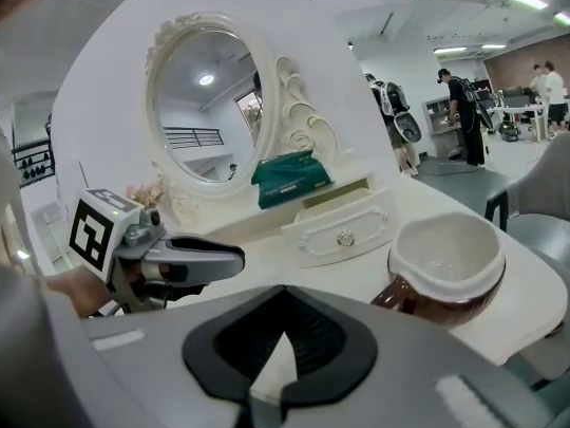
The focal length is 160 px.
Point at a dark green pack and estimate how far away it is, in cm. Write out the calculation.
Location: (286, 180)
Edges: (281, 156), (296, 197)
Size in pixels = sqrt((296 - 281)^2 + (197 - 156)^2) = 44 px
Real size: about 8.2 cm
Depth = focal length * real size / size in pixels = 160 * 8.2 / 44 = 29.8 cm
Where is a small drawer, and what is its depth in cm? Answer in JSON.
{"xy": [346, 234], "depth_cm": 19.6}
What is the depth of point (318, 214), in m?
0.316
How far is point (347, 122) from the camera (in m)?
0.368
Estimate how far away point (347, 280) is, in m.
0.187
